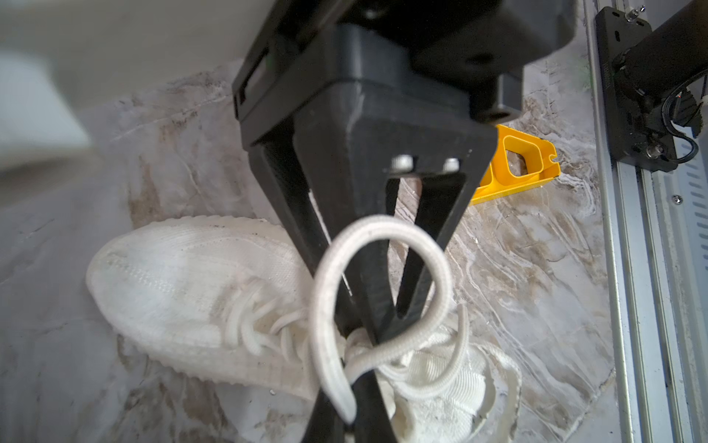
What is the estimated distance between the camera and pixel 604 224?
237mm

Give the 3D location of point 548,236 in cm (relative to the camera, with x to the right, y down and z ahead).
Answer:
(17.9, 0.5, 22.3)

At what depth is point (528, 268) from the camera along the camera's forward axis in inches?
8.33

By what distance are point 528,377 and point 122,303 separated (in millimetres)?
271

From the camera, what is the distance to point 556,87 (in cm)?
27.5

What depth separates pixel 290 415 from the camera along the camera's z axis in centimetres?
15.7

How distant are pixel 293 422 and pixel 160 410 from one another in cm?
7.9

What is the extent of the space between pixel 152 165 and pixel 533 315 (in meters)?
0.314

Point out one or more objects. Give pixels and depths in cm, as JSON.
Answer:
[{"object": "shoe", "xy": [183, 287], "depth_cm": 13.7}]

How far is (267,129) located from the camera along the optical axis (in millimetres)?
75

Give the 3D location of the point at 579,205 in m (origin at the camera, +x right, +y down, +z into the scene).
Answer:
(0.222, -0.023, 0.238)

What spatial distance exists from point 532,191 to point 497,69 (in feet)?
0.718

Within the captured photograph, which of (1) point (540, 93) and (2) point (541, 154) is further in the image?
(1) point (540, 93)

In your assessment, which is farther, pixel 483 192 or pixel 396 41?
pixel 483 192

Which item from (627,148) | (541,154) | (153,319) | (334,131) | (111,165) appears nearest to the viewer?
(334,131)

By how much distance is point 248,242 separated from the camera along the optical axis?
0.496 ft

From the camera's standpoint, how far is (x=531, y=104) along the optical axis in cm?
26.2

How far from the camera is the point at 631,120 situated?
268 millimetres
